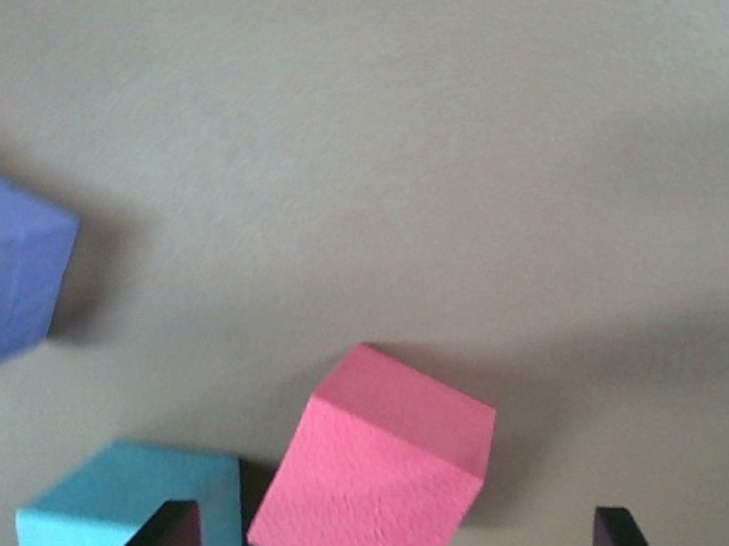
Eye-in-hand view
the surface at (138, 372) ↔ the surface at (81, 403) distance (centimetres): 3.3
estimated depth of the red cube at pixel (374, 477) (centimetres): 20.8
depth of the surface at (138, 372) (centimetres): 29.3
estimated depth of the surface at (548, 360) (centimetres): 24.8
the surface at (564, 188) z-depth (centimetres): 23.4
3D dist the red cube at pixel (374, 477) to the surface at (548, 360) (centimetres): 8.4
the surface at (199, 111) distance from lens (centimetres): 26.3
